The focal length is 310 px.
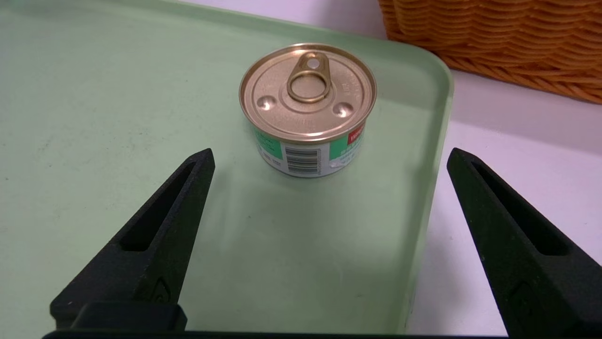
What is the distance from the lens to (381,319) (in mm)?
128

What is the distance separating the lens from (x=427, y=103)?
0.191 meters

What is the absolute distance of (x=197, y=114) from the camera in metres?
0.195

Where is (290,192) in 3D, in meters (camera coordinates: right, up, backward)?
(-0.007, -0.011, -0.162)

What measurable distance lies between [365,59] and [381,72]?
0.050 feet

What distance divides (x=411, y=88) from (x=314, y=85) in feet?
0.256

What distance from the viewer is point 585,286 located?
6.4 centimetres

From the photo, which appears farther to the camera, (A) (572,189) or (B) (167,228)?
(A) (572,189)

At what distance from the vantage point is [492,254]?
8.8cm

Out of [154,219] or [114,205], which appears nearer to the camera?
[154,219]

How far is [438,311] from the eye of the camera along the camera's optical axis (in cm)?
13.0

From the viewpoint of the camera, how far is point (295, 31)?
0.736 feet

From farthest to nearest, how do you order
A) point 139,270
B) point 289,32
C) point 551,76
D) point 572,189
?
point 289,32 → point 551,76 → point 572,189 → point 139,270

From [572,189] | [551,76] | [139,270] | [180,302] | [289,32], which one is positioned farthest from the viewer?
[289,32]

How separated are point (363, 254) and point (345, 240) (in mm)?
11

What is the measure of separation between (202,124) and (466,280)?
16.6 centimetres

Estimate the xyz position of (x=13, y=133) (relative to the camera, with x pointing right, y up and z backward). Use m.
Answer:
(-0.185, 0.025, -0.193)

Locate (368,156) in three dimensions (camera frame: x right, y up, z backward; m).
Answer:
(0.037, 0.008, -0.172)

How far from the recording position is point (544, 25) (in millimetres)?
150

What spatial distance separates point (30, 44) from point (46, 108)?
8.5 centimetres

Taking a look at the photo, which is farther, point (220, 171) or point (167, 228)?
point (220, 171)

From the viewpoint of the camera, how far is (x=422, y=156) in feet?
0.560

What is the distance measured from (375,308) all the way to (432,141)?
0.097 meters
